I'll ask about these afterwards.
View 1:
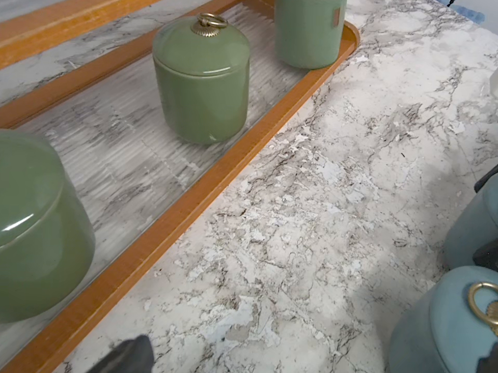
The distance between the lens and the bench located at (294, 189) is 0.319 m.
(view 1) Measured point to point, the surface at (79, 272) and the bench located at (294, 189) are 0.170 m apart.
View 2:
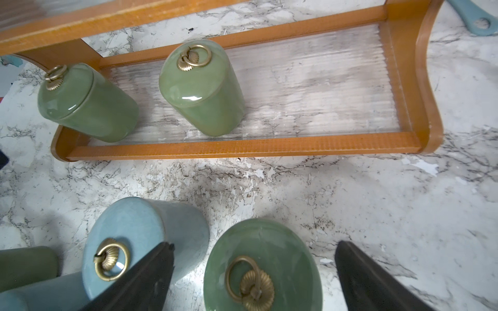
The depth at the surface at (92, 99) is 0.200 m.
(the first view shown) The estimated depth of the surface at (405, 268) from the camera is 0.280 m.
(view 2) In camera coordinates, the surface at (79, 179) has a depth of 0.280 m.
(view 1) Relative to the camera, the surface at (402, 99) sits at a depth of 0.408 m.
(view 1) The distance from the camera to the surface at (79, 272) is 0.238 m.
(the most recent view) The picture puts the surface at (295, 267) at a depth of 0.107 m.
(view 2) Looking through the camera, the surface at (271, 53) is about 0.267 m away.
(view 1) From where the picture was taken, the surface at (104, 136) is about 0.337 m away.
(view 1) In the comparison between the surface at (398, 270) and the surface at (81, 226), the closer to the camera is the surface at (81, 226).
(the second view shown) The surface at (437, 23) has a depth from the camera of 0.227 m.
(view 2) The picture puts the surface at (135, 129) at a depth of 0.281 m.
